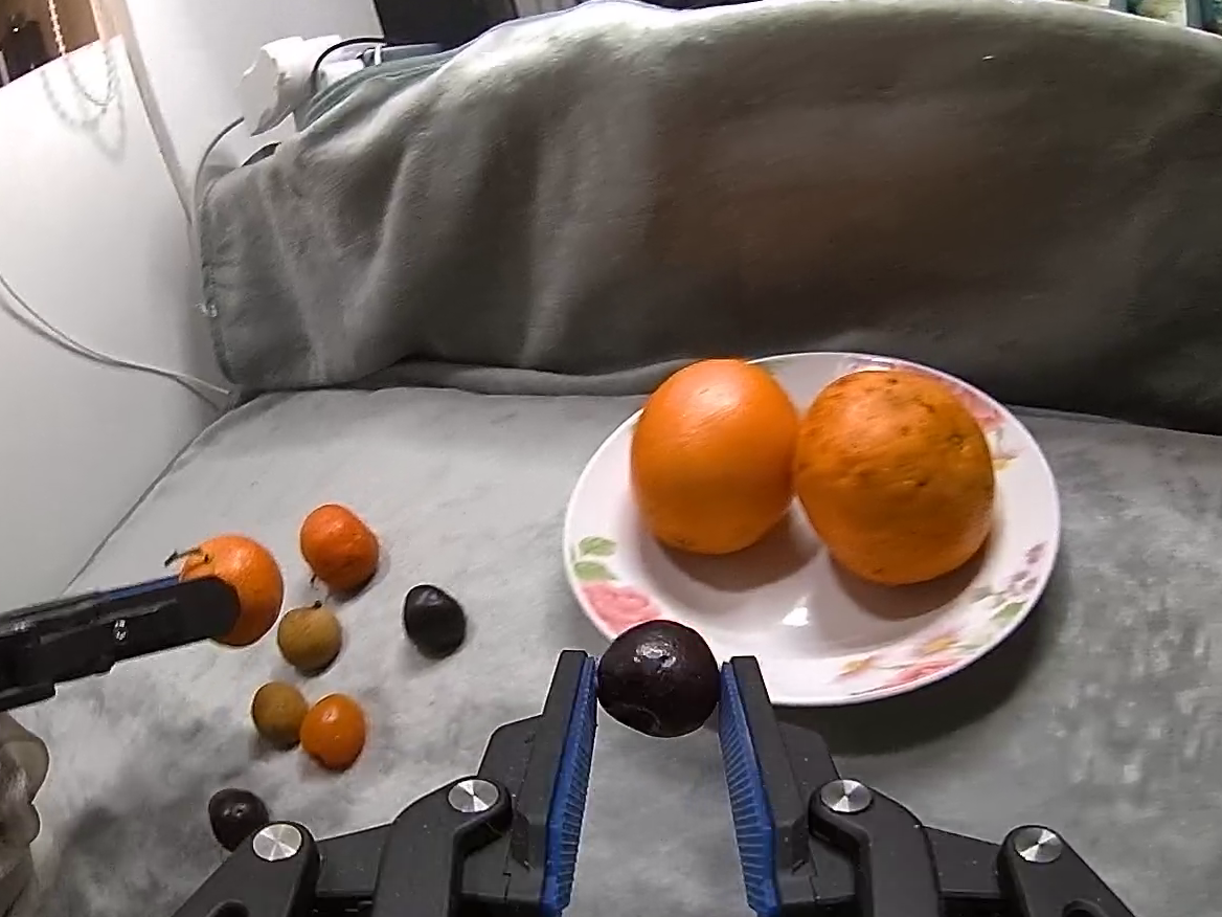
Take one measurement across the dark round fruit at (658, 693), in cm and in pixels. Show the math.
Real span ≈ 2.3 cm
Edge pixels: (658, 620), (658, 737)
Span in pixels = 737 − 620 = 117 px
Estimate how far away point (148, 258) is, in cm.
40.0
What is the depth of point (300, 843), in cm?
6.5
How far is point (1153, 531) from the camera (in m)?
0.20
